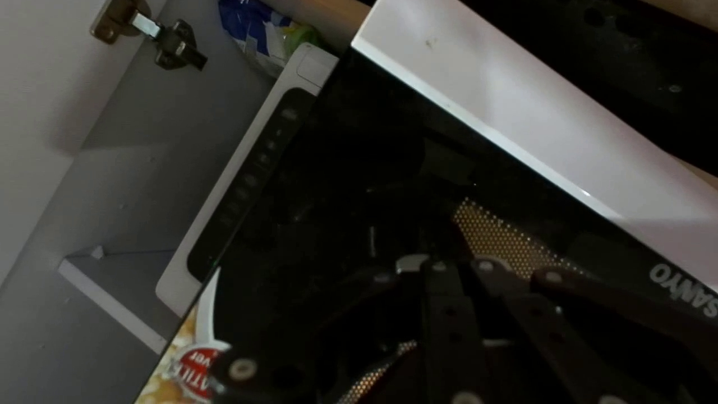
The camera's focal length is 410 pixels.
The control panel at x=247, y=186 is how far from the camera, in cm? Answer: 36.8
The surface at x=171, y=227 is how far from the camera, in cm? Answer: 54.9
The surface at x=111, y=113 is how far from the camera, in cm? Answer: 38.2
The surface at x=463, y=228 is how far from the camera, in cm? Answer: 17.6
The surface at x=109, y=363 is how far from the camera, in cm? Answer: 58.8
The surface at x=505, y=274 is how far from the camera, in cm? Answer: 12.4
